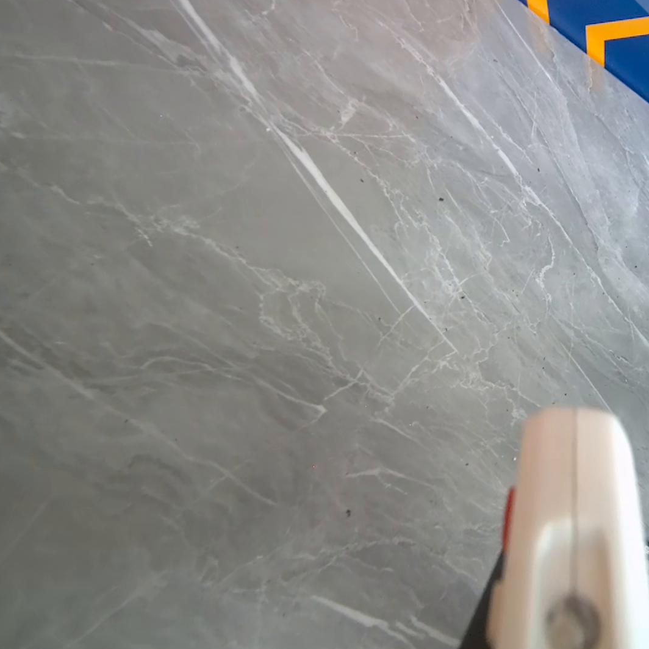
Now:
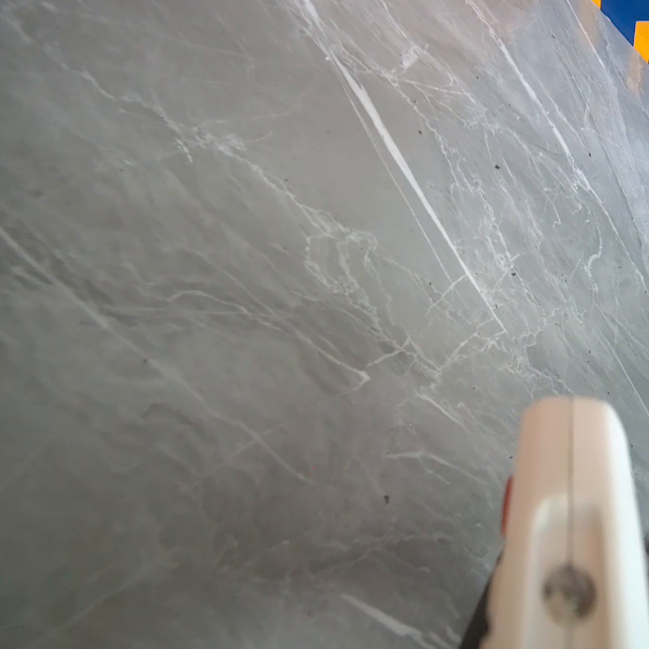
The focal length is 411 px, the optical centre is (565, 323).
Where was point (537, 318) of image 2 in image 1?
[488, 335]
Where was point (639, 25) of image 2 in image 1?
[589, 29]
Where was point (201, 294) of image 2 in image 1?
[169, 359]
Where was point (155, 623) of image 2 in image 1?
[153, 630]
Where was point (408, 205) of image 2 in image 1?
[354, 250]
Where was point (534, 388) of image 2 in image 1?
[487, 400]
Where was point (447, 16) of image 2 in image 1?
[383, 64]
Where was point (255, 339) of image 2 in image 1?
[219, 390]
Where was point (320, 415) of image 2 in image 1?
[283, 447]
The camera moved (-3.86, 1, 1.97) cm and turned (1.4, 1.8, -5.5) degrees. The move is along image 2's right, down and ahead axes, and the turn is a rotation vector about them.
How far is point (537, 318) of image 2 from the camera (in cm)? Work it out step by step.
In image 1: (488, 335)
Lens distortion: small
Without the rotation = (488, 335) rotated by (-1.4, -1.8, 5.5) degrees = (473, 337)
Disparity in x = 473 − 537 = -64 px
Pixels from centre = 473 − 565 = -92 px
Depth = (focal length × move right − pixels from centre × move ahead) ÷ disparity = (411 × (-3.86) − (-92) × 1.97) ÷ (-64) = (-1586.46 − (-181.24)) ÷ (-64) = -1405.22 ÷ (-64) = 22.0 cm
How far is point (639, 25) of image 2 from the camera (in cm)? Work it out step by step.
In image 1: (589, 29)
Lens distortion: small, but non-square pixels can throw off triangulation
Estimated depth ≈ 43.5 cm
